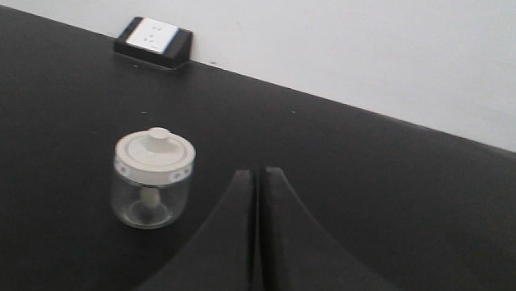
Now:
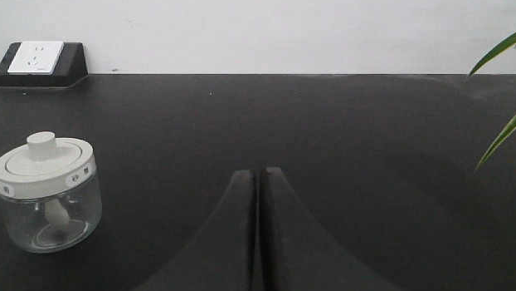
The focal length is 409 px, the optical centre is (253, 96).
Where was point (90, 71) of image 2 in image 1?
[191, 58]
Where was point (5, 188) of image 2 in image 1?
[122, 168]
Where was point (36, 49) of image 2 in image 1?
[154, 28]
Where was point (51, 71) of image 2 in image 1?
[162, 52]
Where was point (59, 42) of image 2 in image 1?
[174, 27]
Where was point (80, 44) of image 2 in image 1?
[191, 33]
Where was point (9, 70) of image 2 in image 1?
[128, 41]
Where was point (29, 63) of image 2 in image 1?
[146, 39]
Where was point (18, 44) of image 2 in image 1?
[140, 19]
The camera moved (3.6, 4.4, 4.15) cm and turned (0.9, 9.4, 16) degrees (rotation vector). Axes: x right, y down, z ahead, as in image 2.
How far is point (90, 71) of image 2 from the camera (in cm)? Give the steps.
Same point in image 1: (191, 58)
Lens distortion: small
Without the rotation = (191, 58) rotated by (-0.9, -9.4, -16) degrees = (113, 92)
Shift in x = 113 - 90 = 23 px
Pixels from centre = 113 - 253 = -140 px
Depth = (focal length * move right - pixels from centre * move ahead) / shift = (409 * 3.6 - (-140) * 4.15) / 23 = (1472.4 - (-581)) / 23 = 2053.4 / 23 = 89.3 cm
